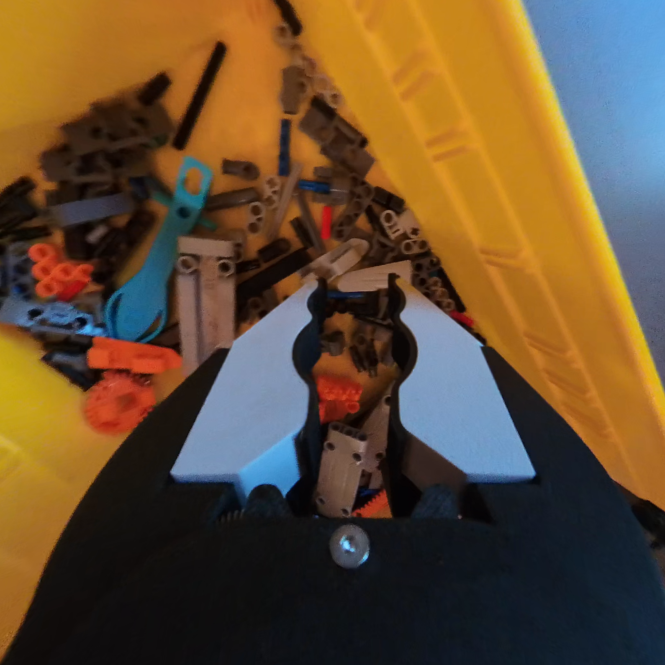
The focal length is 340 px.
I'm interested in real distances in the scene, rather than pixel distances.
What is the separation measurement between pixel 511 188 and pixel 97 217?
6.22 inches

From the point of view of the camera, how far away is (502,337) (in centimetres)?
17.0

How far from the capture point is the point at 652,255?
7.63 inches

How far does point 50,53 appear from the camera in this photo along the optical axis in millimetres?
104

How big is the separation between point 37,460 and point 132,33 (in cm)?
16.3

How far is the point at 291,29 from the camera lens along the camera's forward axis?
135 mm

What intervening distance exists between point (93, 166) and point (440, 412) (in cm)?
16.3

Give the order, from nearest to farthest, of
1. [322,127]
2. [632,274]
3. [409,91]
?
[409,91] → [322,127] → [632,274]

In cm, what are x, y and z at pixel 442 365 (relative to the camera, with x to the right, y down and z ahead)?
(2.9, 0.8, 8.6)

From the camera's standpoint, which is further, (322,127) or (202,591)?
(322,127)

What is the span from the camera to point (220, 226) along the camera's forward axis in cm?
16.4

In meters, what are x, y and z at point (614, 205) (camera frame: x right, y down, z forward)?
(0.167, -0.075, 0.180)

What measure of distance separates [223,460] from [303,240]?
12.1 centimetres

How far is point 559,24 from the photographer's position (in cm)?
14.5

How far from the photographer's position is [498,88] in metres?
0.07

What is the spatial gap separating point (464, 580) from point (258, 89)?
18.0cm

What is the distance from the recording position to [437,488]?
0.06 meters

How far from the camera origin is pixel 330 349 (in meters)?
0.18

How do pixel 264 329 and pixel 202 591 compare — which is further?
pixel 264 329

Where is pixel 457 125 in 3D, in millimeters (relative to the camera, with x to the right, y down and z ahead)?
(38, -62, 94)

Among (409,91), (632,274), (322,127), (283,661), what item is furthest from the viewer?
(632,274)

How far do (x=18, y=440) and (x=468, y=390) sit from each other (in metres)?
0.17
